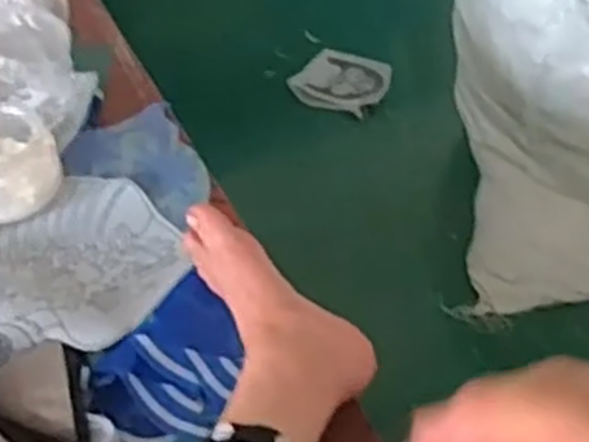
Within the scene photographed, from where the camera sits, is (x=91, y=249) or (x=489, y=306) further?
(x=489, y=306)

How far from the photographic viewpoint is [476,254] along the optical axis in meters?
1.75

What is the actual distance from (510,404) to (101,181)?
31.71 inches

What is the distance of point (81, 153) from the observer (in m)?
1.00

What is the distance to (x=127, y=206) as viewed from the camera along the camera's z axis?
949 millimetres

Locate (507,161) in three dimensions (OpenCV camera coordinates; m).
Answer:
(0.403, -0.112, 1.739)

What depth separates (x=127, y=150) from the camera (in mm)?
1004

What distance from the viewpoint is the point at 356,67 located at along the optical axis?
2.22 metres

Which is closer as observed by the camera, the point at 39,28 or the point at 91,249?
the point at 91,249

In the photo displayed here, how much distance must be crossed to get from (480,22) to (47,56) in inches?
33.00

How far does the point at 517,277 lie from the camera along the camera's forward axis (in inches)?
67.32

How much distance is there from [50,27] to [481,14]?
82.1cm

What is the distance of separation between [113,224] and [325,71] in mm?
1375

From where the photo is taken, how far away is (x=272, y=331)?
2.456 ft

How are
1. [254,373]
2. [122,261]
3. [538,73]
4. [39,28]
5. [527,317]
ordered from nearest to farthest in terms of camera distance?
[254,373]
[122,261]
[39,28]
[538,73]
[527,317]

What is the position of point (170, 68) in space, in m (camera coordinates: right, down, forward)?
(-0.316, -0.390, 2.399)

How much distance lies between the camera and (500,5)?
1483 millimetres

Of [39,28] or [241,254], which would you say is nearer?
[241,254]

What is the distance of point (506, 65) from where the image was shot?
153.6cm

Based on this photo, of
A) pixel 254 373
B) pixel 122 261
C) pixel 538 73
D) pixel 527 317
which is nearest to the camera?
pixel 254 373

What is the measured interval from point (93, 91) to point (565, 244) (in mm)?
989

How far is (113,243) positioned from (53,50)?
9.61 inches

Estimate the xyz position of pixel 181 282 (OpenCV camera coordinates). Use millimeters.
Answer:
(-99, 54, 839)
